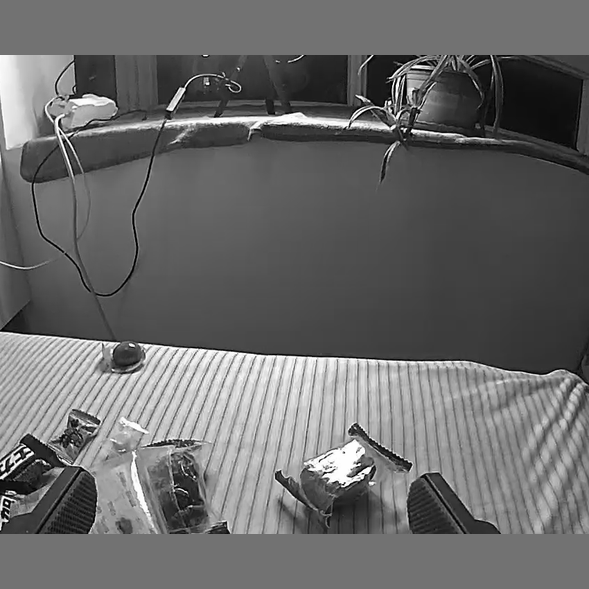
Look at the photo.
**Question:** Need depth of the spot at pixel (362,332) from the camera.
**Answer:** 755 millimeters

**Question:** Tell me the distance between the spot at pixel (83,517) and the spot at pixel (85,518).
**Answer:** 2 millimeters

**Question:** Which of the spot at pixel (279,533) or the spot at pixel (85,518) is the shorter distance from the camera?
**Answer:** The spot at pixel (85,518)

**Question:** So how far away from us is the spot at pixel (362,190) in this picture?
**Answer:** 651 millimeters

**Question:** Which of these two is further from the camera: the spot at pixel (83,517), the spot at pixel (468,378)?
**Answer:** The spot at pixel (468,378)

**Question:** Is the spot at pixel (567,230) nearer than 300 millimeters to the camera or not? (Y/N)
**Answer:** N

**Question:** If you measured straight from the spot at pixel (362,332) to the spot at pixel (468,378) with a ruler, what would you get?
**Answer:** 393 millimeters

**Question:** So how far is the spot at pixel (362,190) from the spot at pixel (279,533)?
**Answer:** 535 millimeters

